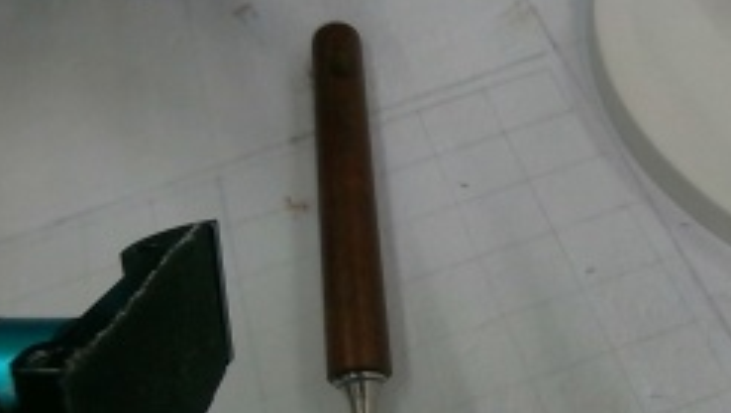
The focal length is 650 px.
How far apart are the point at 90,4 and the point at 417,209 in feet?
0.59

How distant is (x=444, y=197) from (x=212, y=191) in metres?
0.08

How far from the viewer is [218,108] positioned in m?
0.24

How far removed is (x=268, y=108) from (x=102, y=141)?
62mm

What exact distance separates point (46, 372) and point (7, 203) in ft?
0.65

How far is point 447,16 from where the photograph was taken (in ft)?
0.79

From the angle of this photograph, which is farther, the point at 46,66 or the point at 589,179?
the point at 46,66

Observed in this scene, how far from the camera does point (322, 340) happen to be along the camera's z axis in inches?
7.30

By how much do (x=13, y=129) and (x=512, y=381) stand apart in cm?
20.7

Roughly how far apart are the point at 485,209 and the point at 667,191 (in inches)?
2.13

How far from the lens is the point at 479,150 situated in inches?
8.17

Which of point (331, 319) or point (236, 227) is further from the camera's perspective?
point (236, 227)

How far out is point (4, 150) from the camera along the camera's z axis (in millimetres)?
250

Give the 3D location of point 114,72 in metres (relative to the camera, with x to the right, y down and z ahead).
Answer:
(-0.097, -0.052, 0.260)

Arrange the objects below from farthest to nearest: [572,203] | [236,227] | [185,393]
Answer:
1. [236,227]
2. [572,203]
3. [185,393]

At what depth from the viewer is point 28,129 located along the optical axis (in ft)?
0.83

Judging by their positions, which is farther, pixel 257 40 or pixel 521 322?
pixel 257 40

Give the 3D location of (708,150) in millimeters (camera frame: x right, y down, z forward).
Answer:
(99, -16, 179)

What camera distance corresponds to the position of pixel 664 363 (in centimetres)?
16.2

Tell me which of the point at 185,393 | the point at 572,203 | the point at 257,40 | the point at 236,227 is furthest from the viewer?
the point at 257,40

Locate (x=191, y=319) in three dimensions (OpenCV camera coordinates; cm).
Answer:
(-2.4, 1.6, 9.1)

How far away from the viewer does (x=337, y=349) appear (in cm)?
16.8

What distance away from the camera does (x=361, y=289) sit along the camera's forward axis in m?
0.17
